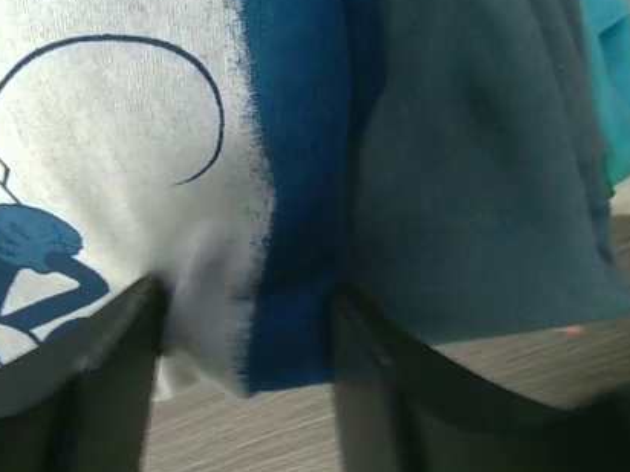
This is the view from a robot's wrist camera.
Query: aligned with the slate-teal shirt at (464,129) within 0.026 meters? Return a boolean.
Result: false
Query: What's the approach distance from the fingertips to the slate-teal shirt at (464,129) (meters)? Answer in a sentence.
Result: The forward offset of the slate-teal shirt at (464,129) from the gripper's fingertips along the approach axis is 0.013 meters.
